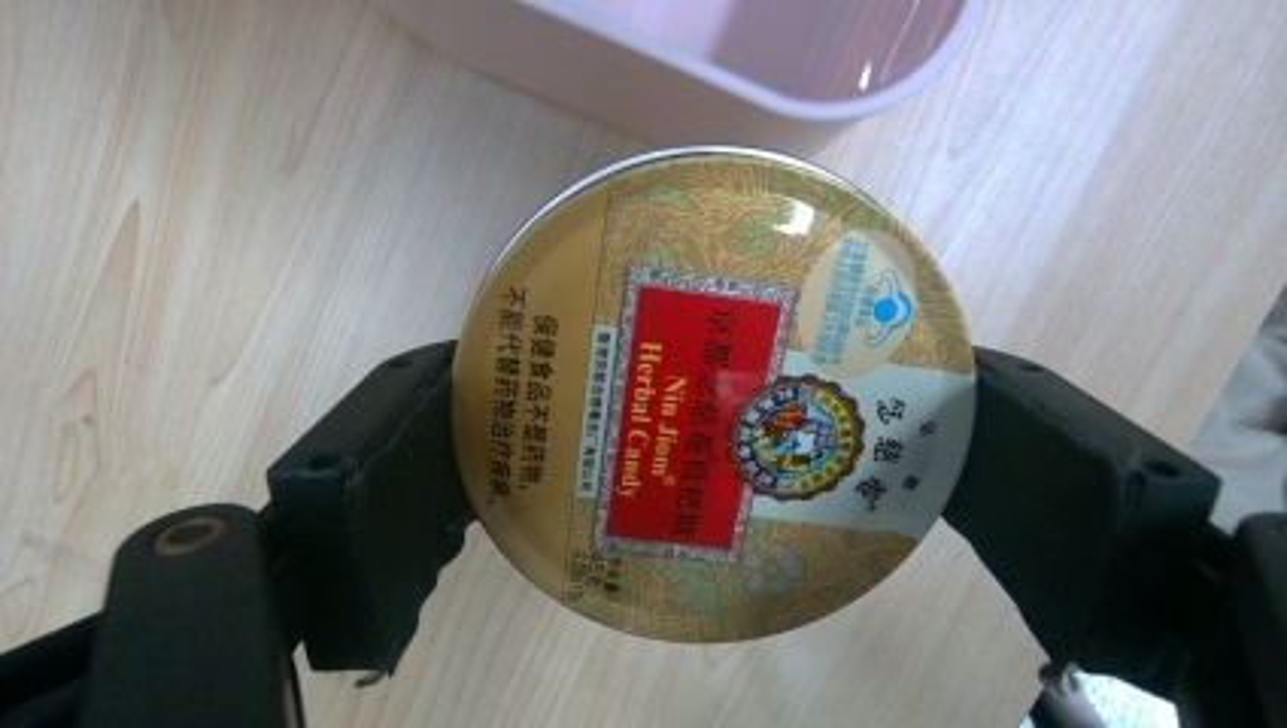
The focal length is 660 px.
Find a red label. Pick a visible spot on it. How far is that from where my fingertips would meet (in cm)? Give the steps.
Where the fingertips would meet: pixel (699, 408), depth ≈ 11.4 cm
Red label: pixel (702, 338), depth ≈ 8.3 cm
Ahead = object depth - fingertip depth = 8.3 - 11.4 = -3.1 cm
Right of the fingertips ≈ -0.2 cm
Down from the fingertips ≈ -1.1 cm
Distance = √(ahead² + right² + down²) = √((-3.1)² + (-0.2)² + (-1.1)²) = 3.3 cm
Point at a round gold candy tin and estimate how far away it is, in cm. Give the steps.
Location: (711, 401)
Opposite edges: (453, 395), (972, 395)
Apparent size = 972 - 453 = 519 px
Actual size ≈ 6.9 cm
Distance from the camera = focal length × actual size / apparent size = 660 × 6.9 / 519 = 8.8 cm
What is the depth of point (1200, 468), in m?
0.07
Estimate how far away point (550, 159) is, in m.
0.24
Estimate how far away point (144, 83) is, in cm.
25.0
